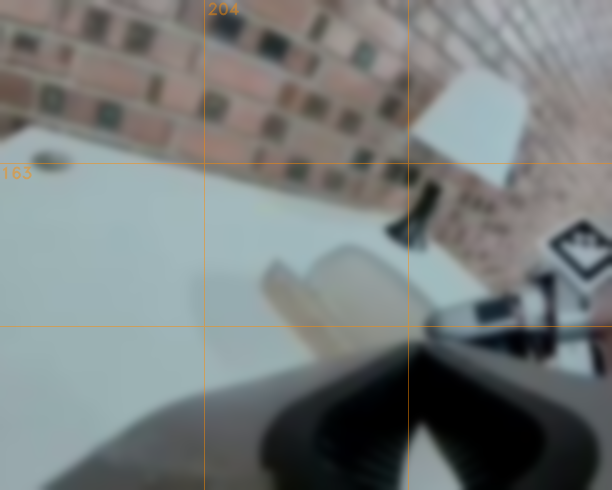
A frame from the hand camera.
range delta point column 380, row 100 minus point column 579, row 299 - 31.4 centimeters.
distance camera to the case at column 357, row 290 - 28.5 centimeters.
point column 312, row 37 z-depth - 37.4 centimeters.
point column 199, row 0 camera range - 31.5 centimeters.
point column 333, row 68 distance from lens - 41.0 centimeters.
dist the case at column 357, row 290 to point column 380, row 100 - 36.9 centimeters.
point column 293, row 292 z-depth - 22.3 centimeters.
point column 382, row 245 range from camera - 49.7 centimeters.
